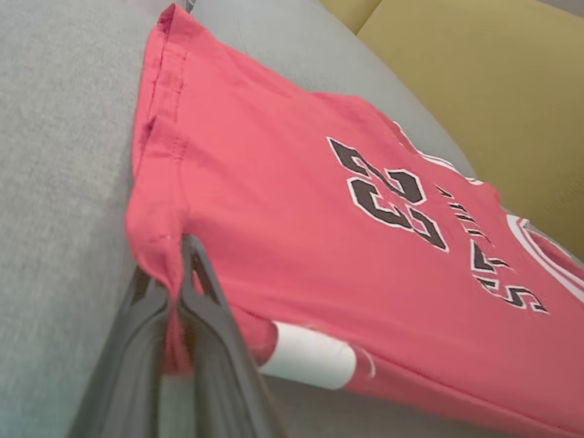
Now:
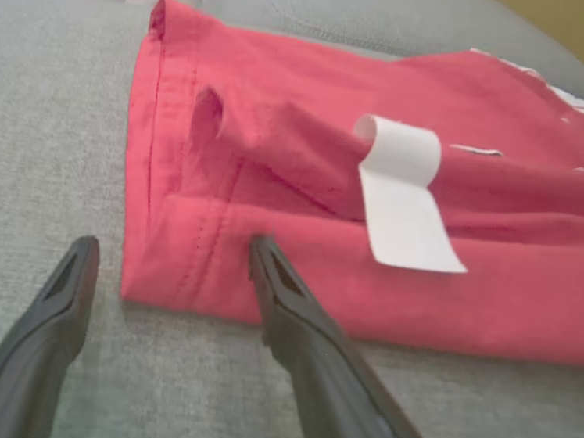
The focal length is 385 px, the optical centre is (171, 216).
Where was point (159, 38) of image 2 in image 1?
[164, 30]
